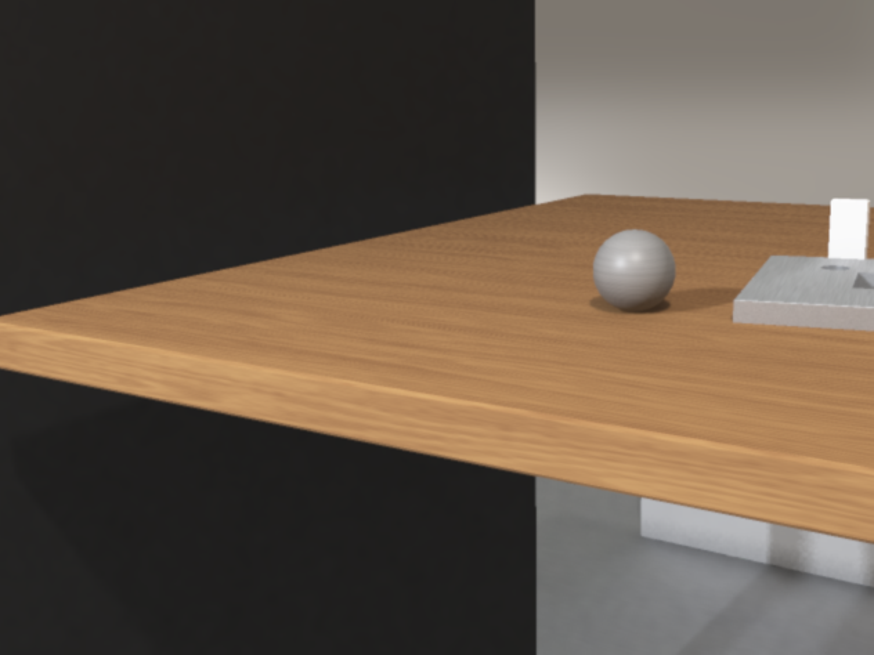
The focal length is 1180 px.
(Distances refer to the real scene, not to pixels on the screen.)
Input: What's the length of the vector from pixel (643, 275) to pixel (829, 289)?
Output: About 0.12 metres
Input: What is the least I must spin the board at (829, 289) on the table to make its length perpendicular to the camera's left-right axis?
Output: About 23 degrees
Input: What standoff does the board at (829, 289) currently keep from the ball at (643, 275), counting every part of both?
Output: About 0.04 metres
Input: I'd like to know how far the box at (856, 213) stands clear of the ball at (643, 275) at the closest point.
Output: About 0.17 metres
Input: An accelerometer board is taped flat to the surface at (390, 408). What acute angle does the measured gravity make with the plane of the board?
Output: About 0 degrees
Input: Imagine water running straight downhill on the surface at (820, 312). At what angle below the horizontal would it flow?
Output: About 89 degrees
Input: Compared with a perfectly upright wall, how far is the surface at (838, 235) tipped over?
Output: About 0 degrees
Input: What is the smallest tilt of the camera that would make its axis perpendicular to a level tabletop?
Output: About 78 degrees
